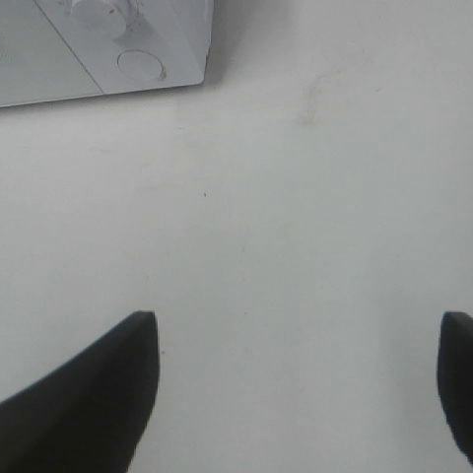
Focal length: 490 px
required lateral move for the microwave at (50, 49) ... left
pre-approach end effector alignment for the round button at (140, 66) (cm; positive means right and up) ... [-12.5, 4.2]
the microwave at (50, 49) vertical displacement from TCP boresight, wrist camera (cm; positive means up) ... 5.6
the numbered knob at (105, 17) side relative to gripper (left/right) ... left
